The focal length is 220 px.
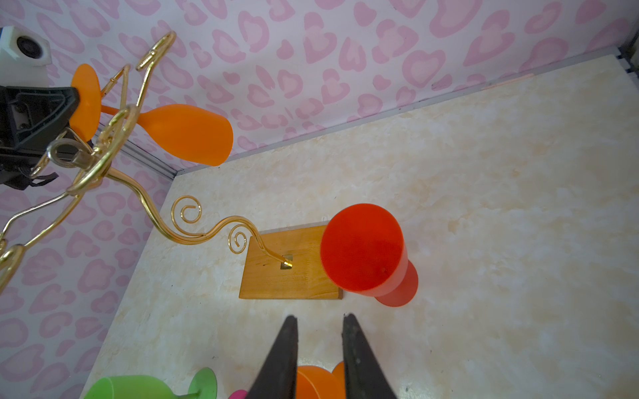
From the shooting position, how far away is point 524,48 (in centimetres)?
37.5

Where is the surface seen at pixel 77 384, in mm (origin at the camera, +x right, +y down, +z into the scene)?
(-669, 479, 620)

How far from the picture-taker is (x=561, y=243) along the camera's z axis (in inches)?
10.80

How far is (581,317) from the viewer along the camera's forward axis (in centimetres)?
24.2

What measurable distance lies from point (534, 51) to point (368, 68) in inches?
10.77

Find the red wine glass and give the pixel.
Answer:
[361,247]

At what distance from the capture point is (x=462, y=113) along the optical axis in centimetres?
40.7

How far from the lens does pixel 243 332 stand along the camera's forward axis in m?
0.425

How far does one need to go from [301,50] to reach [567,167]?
0.453 meters

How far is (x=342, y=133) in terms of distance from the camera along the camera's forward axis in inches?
20.63

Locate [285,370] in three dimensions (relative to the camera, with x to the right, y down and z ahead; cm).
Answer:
(-0.9, 4.7, 6.6)

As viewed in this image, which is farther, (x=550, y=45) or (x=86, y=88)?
(x=550, y=45)

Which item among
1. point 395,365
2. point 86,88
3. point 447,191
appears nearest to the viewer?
point 86,88

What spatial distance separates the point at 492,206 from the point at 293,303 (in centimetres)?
35.0

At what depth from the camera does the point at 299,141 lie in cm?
58.7

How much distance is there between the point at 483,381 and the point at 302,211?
1.187 ft

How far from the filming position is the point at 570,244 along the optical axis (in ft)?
0.888

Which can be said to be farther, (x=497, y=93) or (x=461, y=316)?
(x=497, y=93)
